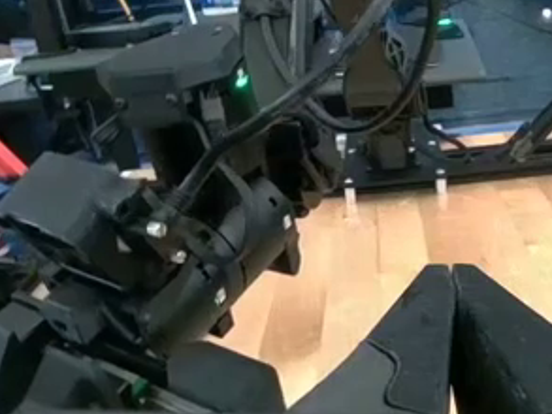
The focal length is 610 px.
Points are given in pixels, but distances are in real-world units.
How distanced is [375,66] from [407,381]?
1.860 feet

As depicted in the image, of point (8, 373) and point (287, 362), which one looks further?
point (287, 362)

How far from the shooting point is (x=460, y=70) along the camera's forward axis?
990 millimetres

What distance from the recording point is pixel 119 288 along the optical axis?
0.858 ft

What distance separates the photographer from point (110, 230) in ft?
0.813

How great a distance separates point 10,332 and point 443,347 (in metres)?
0.231

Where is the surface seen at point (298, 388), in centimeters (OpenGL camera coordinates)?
(1.7, -12.7, -43.4)

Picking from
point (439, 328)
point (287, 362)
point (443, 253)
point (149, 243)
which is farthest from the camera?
point (443, 253)

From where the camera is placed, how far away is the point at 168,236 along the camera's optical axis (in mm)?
256

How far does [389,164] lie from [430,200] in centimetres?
7.3

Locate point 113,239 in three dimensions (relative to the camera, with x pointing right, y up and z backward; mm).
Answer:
(-60, -12, -250)

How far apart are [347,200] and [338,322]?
24.3 cm

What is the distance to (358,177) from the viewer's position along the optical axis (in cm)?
72.6

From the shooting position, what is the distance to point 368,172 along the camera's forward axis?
73.2cm

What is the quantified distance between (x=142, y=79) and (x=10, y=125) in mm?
1949

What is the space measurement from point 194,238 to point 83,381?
2.71 inches

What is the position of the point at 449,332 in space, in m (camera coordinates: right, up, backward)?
(0.022, -0.016, -0.075)

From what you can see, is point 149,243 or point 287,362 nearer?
point 149,243

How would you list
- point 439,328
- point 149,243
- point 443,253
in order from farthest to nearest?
1. point 443,253
2. point 149,243
3. point 439,328

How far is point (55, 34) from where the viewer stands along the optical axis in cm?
115.2

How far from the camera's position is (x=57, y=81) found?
111.7 cm

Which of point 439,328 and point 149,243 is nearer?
point 439,328

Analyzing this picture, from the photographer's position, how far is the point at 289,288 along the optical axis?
22.09 inches
